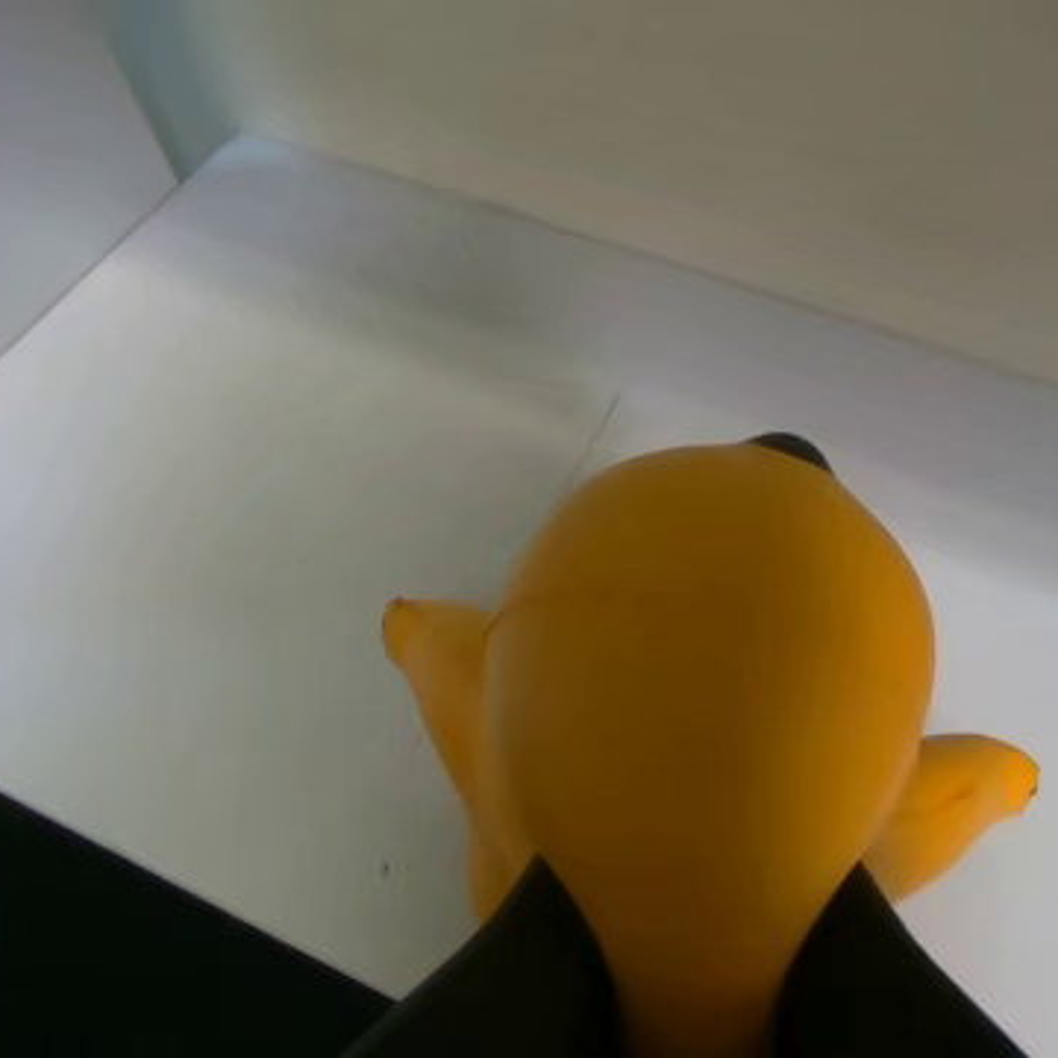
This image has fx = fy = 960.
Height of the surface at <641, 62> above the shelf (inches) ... 2.4
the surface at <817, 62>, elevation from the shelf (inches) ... 2.8
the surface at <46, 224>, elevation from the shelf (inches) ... 0.8
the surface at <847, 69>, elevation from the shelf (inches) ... 2.8
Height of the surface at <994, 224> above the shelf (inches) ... 1.7
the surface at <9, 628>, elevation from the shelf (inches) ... 0.0
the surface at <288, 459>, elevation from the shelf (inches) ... 0.0
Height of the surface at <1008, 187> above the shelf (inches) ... 2.1
